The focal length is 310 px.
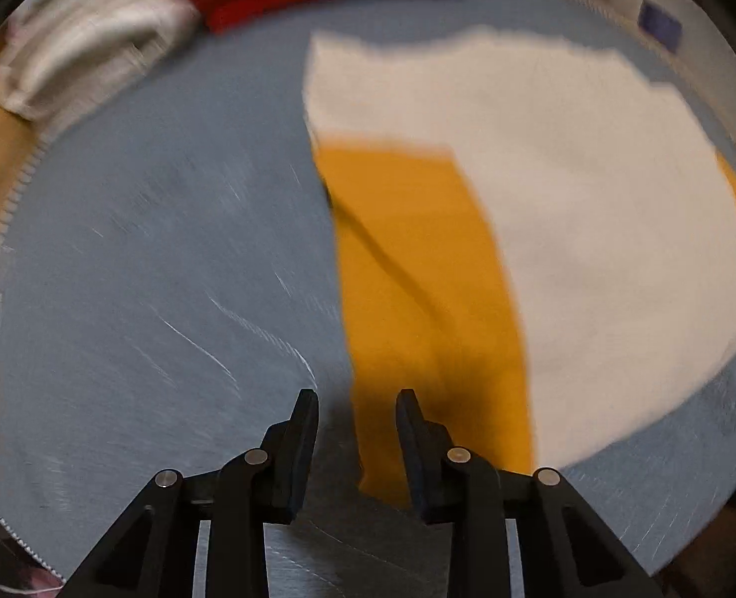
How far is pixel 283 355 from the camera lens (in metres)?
0.19

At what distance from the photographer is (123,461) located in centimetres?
16.8

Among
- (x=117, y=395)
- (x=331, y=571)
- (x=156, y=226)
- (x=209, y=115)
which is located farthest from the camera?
(x=209, y=115)

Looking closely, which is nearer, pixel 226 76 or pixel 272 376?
pixel 272 376

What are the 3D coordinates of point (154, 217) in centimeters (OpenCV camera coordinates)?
(-22.3, -8.9, 25.8)

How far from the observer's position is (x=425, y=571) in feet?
0.41

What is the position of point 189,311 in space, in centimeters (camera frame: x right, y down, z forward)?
(-13.8, 0.8, 20.9)

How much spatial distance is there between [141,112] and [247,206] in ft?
1.45

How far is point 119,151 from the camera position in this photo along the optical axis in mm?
335

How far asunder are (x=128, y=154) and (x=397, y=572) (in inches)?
22.83

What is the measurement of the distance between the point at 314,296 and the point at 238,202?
0.408 ft

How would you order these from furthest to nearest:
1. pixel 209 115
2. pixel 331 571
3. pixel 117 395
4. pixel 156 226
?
pixel 209 115 > pixel 156 226 > pixel 117 395 > pixel 331 571

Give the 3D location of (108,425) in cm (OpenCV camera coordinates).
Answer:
(-22.7, 10.7, 18.0)

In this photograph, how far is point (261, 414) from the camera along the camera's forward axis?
17.5 centimetres

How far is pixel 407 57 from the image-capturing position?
0.26 meters

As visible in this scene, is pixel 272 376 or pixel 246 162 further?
pixel 246 162

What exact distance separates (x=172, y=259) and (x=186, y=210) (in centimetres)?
5.6

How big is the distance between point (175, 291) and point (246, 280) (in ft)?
0.23

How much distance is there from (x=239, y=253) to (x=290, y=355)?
95mm

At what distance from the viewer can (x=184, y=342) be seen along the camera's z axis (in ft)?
0.65

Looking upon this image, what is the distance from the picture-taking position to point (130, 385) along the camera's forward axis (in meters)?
0.19

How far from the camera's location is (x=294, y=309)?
0.649 ft

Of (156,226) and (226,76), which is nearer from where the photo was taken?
(156,226)
